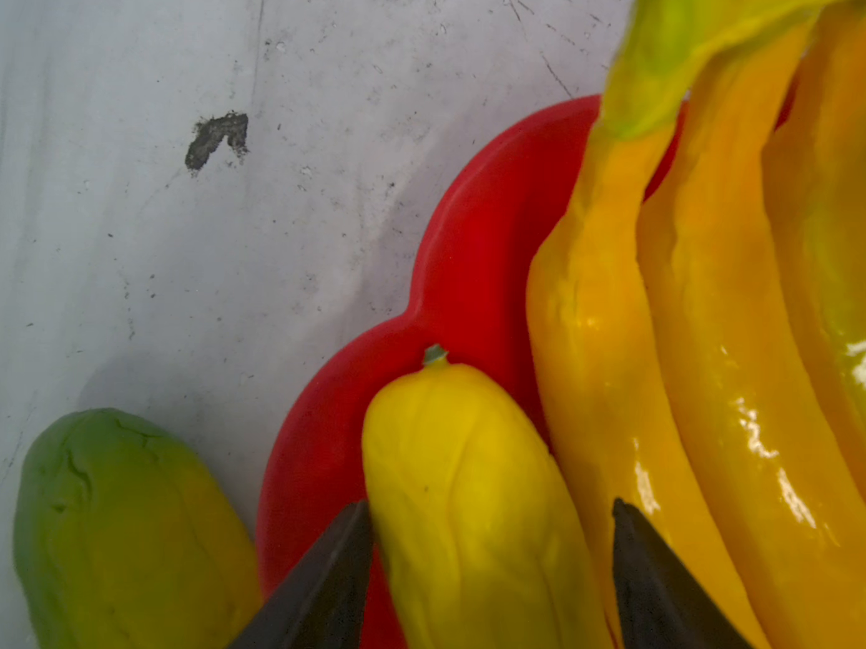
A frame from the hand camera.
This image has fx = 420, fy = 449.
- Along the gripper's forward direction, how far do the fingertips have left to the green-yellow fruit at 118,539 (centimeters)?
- 1.7 cm in the pointing direction.
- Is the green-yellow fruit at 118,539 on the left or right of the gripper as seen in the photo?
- From what I can see, left.
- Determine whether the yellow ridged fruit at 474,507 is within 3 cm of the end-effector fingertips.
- Yes.
